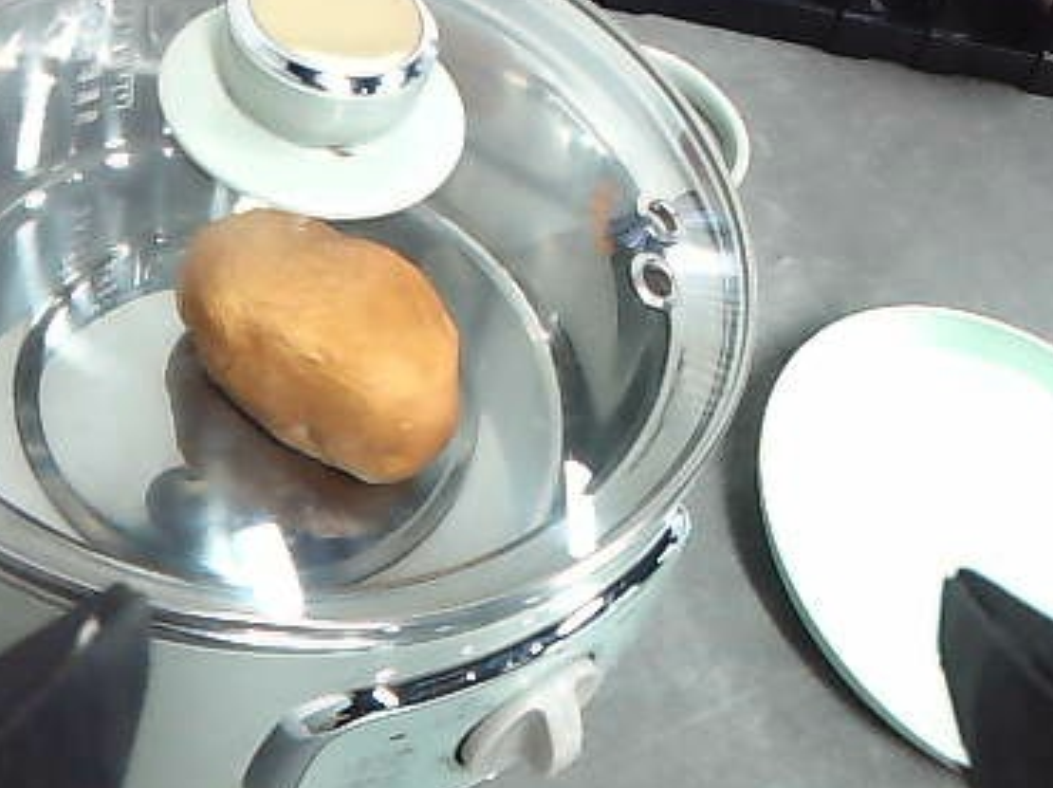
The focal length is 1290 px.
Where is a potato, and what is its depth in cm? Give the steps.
Location: (320, 331)
Edge pixels: (183, 276), (460, 402)
Apparent size = √((460 - 183)² + (402 - 276)²) = 304 px
Physical size ≈ 8.4 cm
Distance = focal length · physical size / apparent size = 1290 · 8.4 / 304 = 35.6 cm
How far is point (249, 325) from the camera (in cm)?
34.7
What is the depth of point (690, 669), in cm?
43.5
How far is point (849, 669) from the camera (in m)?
0.434
